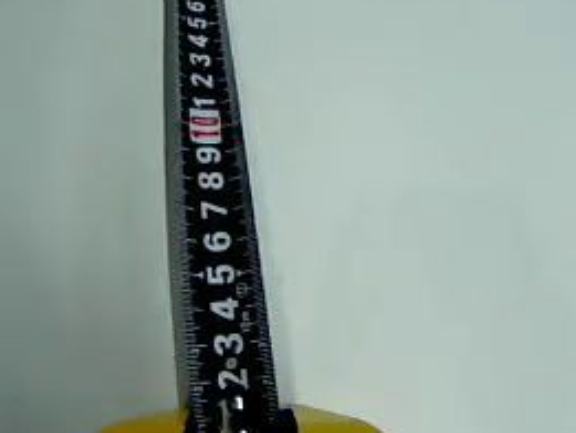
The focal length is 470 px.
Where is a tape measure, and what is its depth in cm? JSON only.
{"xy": [219, 294], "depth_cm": 12.7}
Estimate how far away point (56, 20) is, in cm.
19.2
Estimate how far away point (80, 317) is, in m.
0.14
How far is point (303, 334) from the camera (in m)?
0.14
